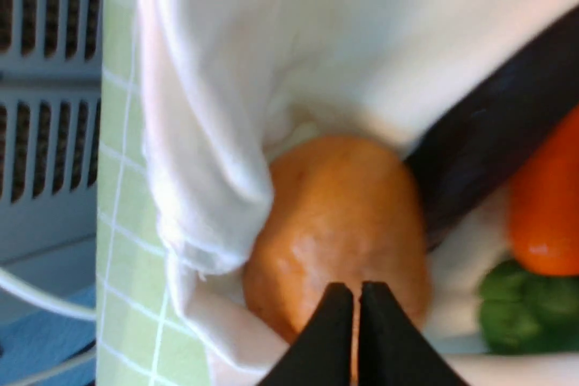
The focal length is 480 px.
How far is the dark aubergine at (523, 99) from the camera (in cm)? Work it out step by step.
Actual size ~ 2.7 cm
Opposite edges: (495, 70), (552, 130)
Size in pixels = sqrt((552 - 495)**2 + (130 - 70)**2) = 83 px
Depth = focal length * actual size / size in pixels = 480 * 2.7 / 83 = 15.6 cm
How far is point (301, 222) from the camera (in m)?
0.168
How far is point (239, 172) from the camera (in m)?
0.163
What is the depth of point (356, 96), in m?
0.187
